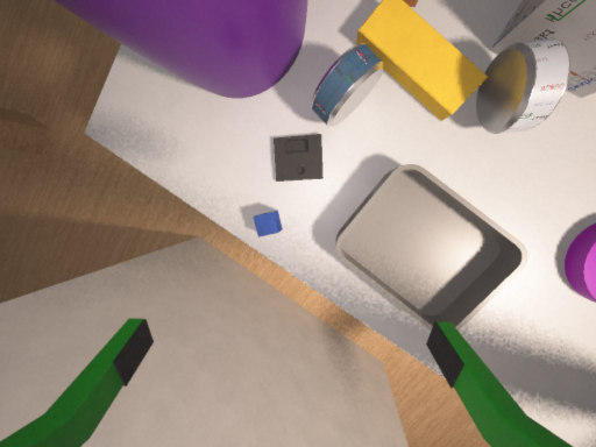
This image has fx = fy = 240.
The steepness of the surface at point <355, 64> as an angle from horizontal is 12°.
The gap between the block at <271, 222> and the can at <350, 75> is 128 millimeters.
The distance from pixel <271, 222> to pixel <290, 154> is 99 millimeters.
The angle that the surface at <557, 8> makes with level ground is 90°.
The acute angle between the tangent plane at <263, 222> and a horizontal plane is 0°.
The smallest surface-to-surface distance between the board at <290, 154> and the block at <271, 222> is 41 millimeters.
